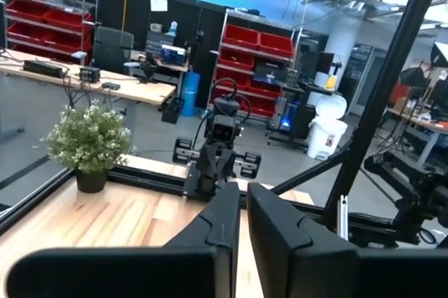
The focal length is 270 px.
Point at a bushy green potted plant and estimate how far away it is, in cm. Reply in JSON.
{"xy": [87, 139], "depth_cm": 60.0}
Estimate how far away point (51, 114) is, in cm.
334.6
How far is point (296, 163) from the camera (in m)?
3.657
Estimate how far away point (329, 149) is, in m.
3.939
